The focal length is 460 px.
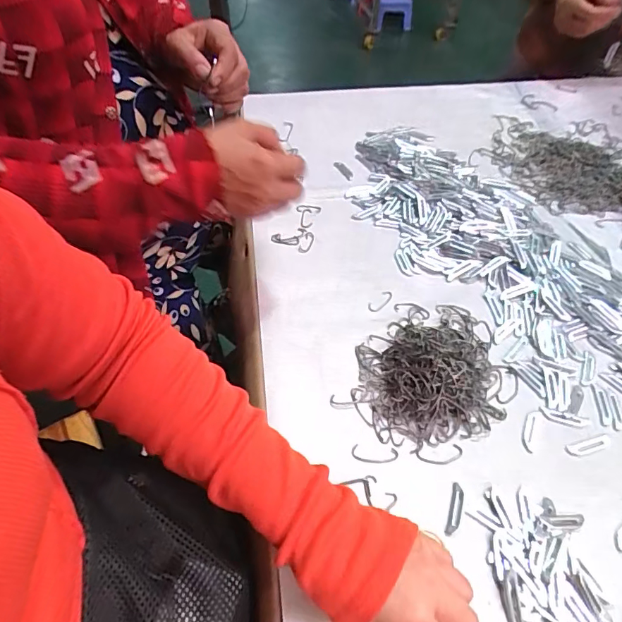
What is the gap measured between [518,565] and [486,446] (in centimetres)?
9.2

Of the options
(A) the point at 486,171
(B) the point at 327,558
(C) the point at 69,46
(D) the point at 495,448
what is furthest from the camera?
(A) the point at 486,171

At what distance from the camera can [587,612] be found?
31.6 centimetres

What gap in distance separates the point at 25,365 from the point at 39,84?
339mm

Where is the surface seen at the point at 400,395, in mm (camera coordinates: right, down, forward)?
(80, 75, 409)

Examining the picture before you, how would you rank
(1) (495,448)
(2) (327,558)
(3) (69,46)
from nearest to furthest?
(2) (327,558)
(1) (495,448)
(3) (69,46)

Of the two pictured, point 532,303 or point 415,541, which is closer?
point 415,541

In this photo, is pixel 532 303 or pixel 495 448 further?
pixel 532 303

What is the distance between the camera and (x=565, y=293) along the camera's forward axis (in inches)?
19.45

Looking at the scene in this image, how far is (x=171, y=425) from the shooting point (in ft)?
0.989

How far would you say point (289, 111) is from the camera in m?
0.758

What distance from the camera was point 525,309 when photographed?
483mm

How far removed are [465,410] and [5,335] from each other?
348 millimetres

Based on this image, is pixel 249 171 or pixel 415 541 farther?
pixel 249 171

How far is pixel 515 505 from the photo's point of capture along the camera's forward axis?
36.5 cm

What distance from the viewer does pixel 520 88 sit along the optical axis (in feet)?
2.577

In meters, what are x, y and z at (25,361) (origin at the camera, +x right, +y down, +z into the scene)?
(-0.152, 0.027, 0.244)

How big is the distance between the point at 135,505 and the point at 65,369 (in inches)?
5.03

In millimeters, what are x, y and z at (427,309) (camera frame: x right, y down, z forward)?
(122, -1, 483)

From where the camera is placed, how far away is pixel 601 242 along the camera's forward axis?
21.65 inches

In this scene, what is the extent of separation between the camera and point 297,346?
461 mm

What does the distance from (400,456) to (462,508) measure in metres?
0.061

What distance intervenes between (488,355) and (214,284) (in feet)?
1.752
